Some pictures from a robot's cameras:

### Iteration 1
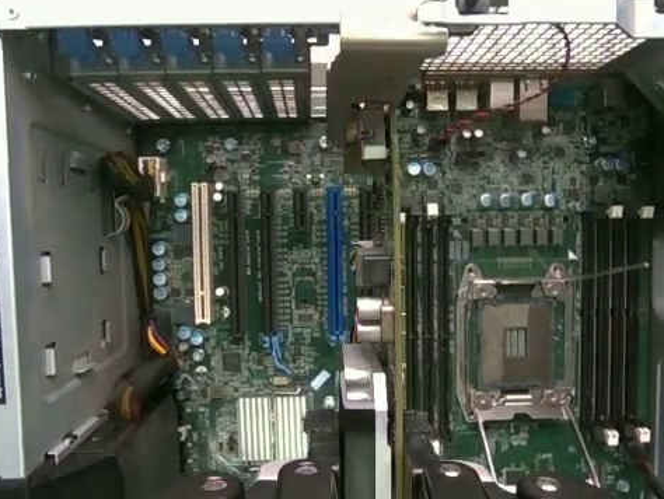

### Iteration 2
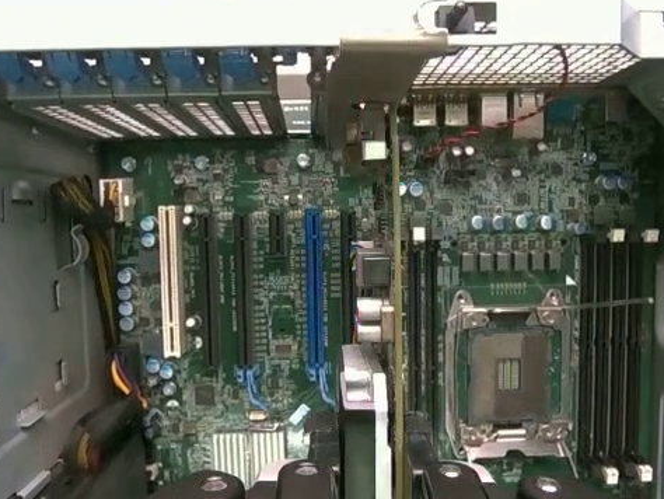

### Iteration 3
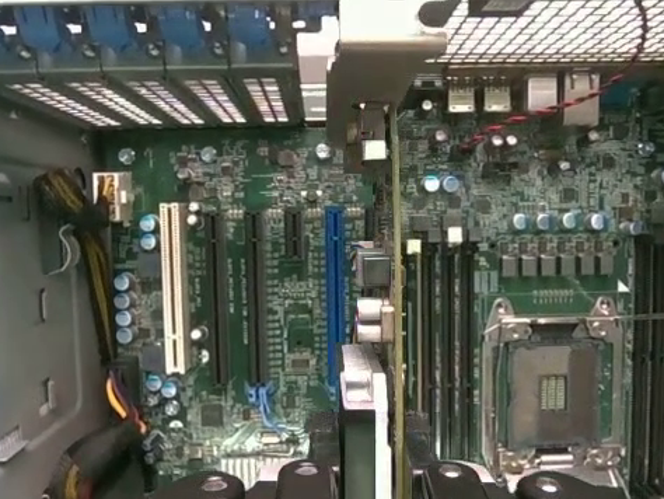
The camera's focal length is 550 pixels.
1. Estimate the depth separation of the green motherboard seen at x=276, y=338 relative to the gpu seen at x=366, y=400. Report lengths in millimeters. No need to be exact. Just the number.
155
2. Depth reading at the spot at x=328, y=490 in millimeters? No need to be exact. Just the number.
99
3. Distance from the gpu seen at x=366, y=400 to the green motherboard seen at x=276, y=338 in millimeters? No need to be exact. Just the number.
160
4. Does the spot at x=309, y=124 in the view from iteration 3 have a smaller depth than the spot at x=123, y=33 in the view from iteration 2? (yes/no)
no
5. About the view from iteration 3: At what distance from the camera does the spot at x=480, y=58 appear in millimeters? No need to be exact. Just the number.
240
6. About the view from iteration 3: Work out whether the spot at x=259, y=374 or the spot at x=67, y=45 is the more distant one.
spot at x=259, y=374
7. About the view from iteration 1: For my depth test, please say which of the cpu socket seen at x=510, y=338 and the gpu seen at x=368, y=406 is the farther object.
cpu socket
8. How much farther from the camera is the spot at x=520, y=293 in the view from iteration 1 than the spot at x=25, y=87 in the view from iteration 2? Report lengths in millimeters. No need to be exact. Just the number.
144
